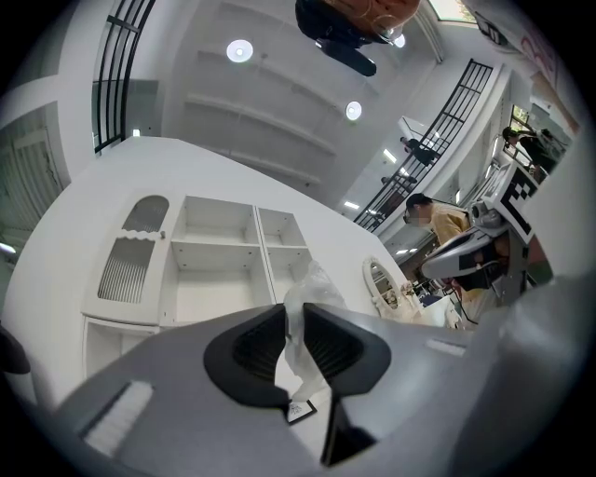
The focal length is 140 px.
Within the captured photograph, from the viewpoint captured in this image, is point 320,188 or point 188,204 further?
point 320,188

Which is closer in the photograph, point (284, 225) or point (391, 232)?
point (284, 225)

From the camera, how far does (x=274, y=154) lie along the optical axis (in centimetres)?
459.4

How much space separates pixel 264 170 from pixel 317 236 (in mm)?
4489

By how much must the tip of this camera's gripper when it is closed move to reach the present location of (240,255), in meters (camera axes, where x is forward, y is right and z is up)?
(0.555, -0.275, -0.042)

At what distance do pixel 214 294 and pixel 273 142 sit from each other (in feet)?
16.753

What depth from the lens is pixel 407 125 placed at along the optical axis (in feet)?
12.503

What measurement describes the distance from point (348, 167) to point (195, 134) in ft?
18.629

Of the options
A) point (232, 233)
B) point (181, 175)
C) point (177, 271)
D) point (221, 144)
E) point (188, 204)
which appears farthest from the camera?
point (221, 144)

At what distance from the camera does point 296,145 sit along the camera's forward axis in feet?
14.963

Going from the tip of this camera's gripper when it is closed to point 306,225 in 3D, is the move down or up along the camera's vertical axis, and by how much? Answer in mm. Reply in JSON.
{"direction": "up", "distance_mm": 161}

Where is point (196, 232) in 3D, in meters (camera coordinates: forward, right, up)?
(0.778, -0.620, 0.025)

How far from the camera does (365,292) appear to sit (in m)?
1.152

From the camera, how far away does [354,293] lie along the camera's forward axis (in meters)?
1.066

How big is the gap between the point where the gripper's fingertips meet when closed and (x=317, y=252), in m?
1.106

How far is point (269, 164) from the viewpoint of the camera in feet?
15.637

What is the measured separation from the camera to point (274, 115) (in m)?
3.645

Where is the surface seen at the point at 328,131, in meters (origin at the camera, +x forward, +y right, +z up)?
(4.338, 1.214, 3.798)

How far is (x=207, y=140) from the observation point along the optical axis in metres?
3.495

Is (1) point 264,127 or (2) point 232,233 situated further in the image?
(1) point 264,127

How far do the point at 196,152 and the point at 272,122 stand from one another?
3.526 m

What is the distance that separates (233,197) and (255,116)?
13.626 feet

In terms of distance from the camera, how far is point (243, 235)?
951 mm

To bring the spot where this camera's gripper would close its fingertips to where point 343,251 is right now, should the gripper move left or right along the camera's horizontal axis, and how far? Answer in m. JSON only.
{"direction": "right", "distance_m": 0.501}

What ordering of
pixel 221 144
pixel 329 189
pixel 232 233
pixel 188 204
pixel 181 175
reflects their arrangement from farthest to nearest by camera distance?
pixel 329 189, pixel 221 144, pixel 181 175, pixel 232 233, pixel 188 204

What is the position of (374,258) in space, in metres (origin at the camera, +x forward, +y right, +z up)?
(1.498, 0.933, -0.259)

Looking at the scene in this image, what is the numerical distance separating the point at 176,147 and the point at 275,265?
206.0 cm
